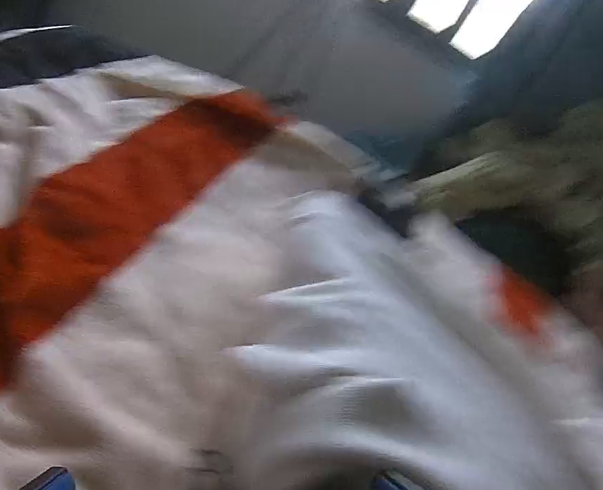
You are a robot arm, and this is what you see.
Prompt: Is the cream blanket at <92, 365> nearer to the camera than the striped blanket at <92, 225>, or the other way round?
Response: The cream blanket.

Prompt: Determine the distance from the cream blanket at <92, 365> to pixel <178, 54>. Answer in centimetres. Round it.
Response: About 163 centimetres.

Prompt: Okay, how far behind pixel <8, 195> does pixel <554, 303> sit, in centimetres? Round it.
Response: About 100 centimetres.

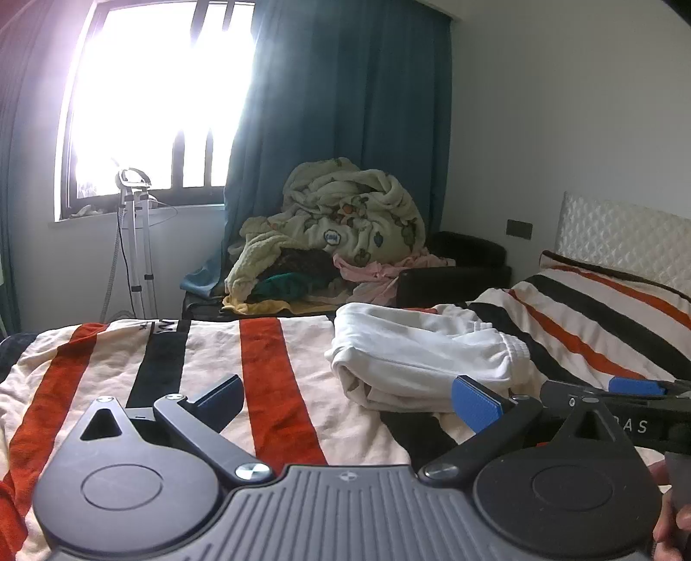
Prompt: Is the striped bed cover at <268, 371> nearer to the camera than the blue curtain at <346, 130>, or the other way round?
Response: The striped bed cover.

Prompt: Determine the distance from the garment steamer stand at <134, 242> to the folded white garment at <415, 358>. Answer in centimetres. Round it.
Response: About 140 centimetres.

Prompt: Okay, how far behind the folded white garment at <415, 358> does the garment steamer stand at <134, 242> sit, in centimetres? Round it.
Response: About 70 centimetres.

